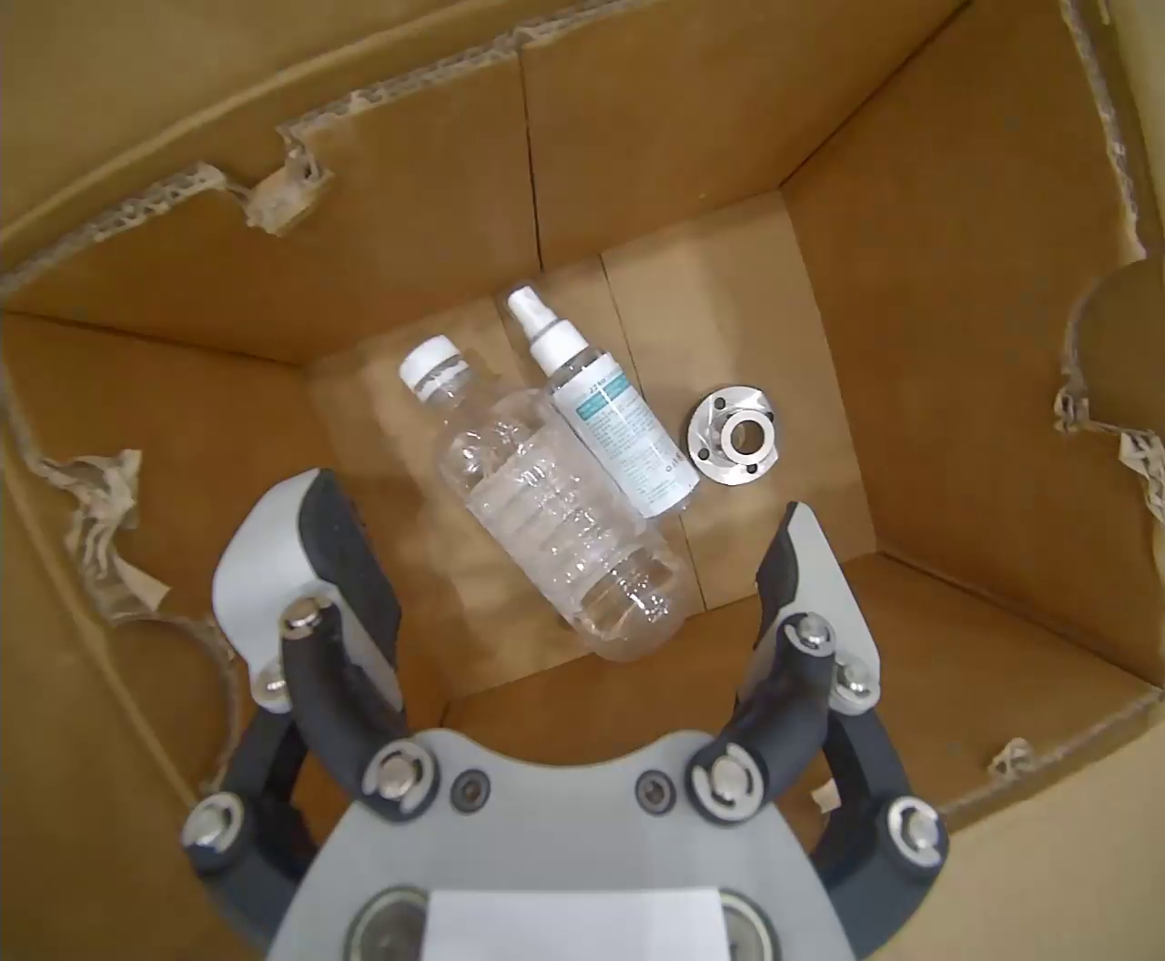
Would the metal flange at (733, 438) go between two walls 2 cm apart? No
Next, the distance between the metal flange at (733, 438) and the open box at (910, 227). Around 121 mm
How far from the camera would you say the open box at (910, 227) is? Around 167 mm
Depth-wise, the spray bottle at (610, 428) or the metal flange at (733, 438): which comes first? The spray bottle
